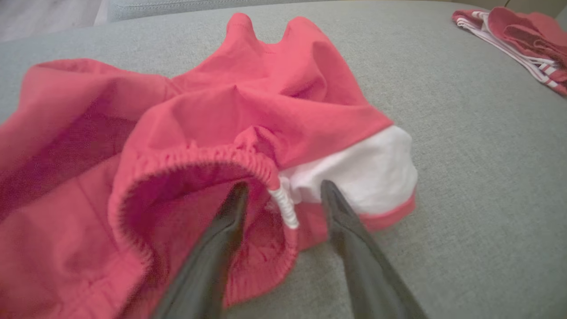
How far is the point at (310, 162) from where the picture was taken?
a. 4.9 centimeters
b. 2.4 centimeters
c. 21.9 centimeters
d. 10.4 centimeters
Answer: d.
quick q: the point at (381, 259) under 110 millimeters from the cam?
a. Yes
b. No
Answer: a.
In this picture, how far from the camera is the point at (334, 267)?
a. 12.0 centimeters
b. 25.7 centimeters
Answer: a.
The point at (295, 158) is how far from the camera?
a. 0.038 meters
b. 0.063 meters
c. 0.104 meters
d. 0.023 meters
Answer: c.
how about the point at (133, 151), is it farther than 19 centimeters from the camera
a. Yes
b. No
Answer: b.
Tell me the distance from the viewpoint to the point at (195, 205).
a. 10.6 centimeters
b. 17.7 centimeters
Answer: a.
